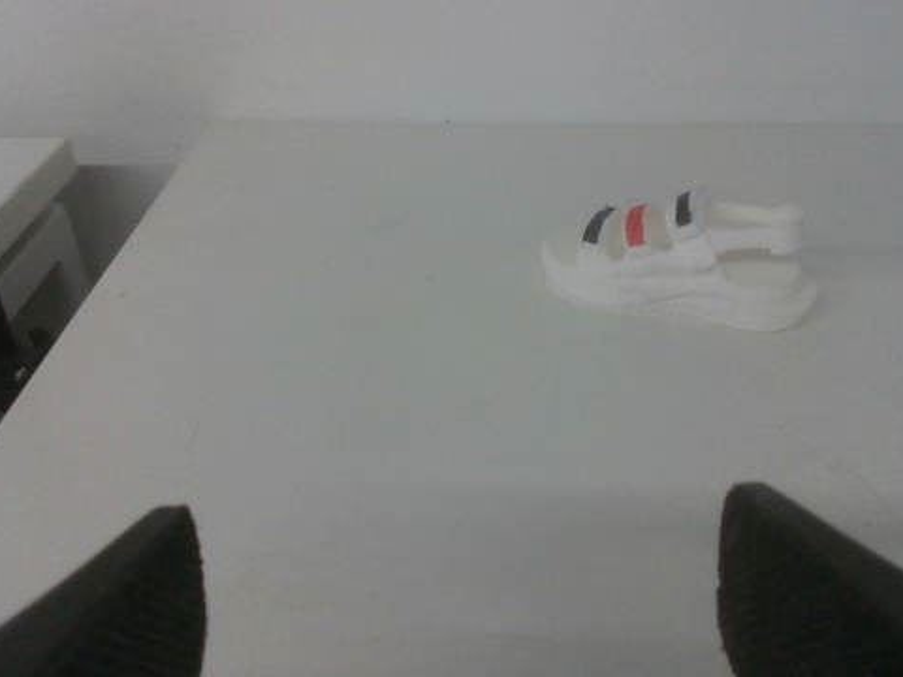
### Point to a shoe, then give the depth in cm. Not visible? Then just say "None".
[680, 264], 41 cm

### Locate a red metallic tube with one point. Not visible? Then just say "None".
None

